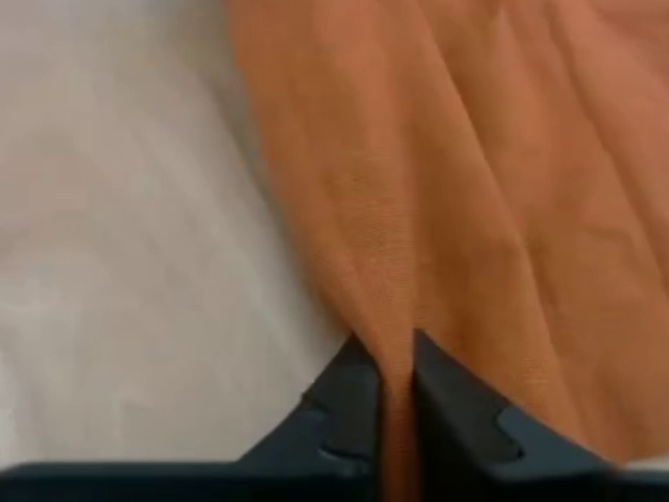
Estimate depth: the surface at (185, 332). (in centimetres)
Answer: 11.5 cm
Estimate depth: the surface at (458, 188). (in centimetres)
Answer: 12.8 cm
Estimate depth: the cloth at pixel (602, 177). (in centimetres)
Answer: 13.9 cm
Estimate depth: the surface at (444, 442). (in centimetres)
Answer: 7.3 cm
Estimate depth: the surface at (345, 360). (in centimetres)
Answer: 8.9 cm
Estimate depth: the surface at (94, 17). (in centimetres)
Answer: 15.7 cm
